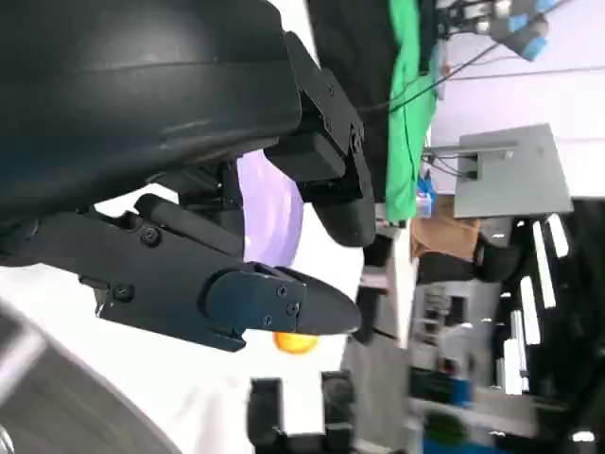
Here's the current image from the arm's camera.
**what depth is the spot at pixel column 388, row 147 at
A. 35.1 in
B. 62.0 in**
A.

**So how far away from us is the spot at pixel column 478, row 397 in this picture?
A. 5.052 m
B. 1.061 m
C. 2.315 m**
A.

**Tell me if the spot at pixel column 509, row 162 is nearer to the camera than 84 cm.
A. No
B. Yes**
A.

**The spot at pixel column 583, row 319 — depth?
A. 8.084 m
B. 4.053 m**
B.

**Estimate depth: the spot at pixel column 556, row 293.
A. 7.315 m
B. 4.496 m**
B.

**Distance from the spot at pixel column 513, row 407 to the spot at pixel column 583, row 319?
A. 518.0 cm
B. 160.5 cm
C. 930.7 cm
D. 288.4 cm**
B.

